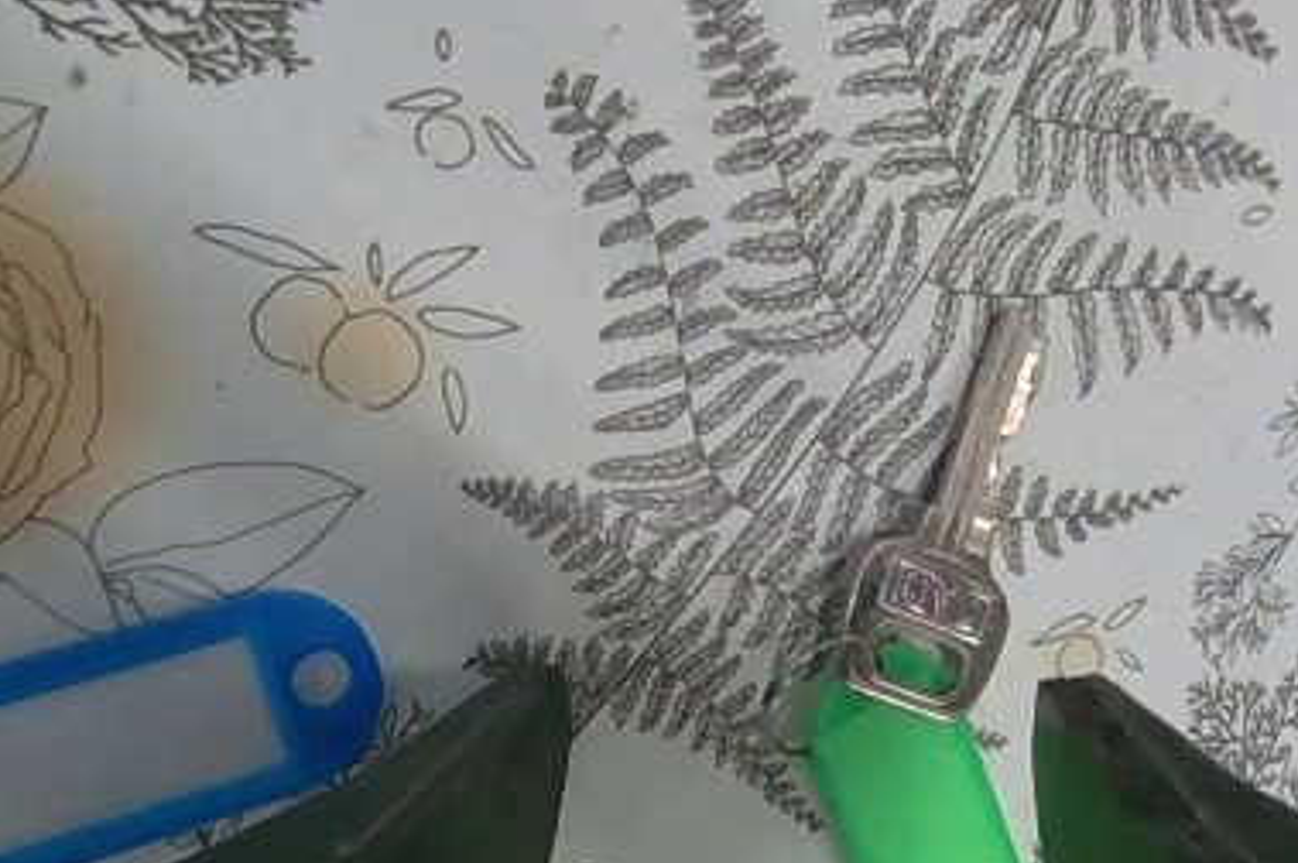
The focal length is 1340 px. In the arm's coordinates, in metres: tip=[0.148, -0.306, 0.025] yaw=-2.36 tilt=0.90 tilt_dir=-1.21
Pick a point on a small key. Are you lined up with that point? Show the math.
Small key: at (922, 587)
Spot straight below the gripper: (743, 681)
Gap right in the picture ≈ 0.023 m
Gap up in the picture ≈ 0.010 m
Picture right, in the arm's axes = (cos(yaw), sin(yaw)) = (cos(-2.36), sin(-2.36)) = (-0.710, -0.704)
Picture up, in the arm's axes = (-sin(yaw), cos(yaw)) = (0.704, -0.710)
Move = gap right × picture right + gap up × picture up = 0.023 × (-0.710, -0.704) + 0.010 × (0.704, -0.710) = (-0.009, -0.023) m
Goal = tip + move = (0.148, -0.306) + (-0.009, -0.023) = (0.139, -0.329) m
Distance to move = √((-0.009)² + (-0.023)²) = 0.025 m
Lined up (within 0.02 m)? 0.025 ≥ 0.02, so no
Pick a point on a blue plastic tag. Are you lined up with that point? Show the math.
Blue plastic tag: at (39, 765)
Spot straight below the gripper: (743, 681)
Gap right in the picture ≈ -0.074 m
Gap up in the picture ≈ -0.002 m
Picture right, in the arm's axes = (cos(yaw), sin(yaw)) = (cos(-2.36), sin(-2.36)) = (-0.710, -0.704)
Picture up, in the arm's axes = (-sin(yaw), cos(yaw)) = (0.704, -0.710)
Move = gap right × picture right + gap up × picture up = -0.074 × (-0.710, -0.704) + (-0.002) × (0.704, -0.710) = (0.051, 0.054) m
Goal = tip + move = (0.148, -0.306) + (0.051, 0.054) = (0.199, -0.252) m
Distance to move = √(0.051² + 0.054²) = 0.074 m
Lined up (within 0.02 m)? 0.074 ≥ 0.02, so no
